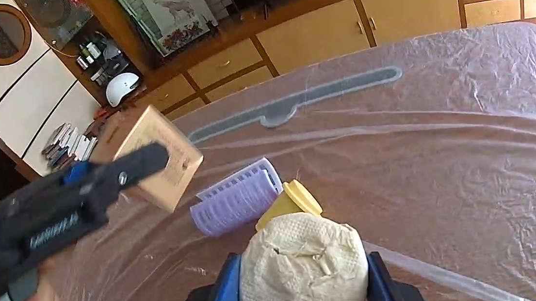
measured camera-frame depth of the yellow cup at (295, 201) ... 19.9 cm
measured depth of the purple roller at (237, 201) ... 22.2 cm
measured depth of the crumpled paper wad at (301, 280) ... 10.5 cm
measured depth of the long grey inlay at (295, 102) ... 31.9 cm
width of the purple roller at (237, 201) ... 4.0 cm
